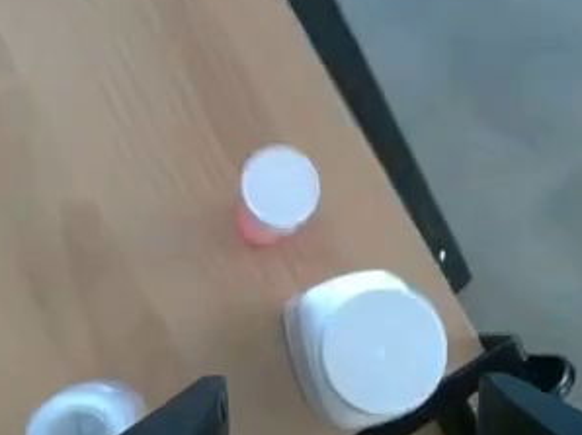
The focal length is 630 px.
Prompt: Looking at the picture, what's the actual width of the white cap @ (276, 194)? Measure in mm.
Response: 27 mm.

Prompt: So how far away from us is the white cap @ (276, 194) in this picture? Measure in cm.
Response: 20.9 cm.

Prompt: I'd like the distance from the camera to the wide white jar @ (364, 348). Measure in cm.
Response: 18.4 cm.

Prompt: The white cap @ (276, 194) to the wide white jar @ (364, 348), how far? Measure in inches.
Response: 2.4 in.

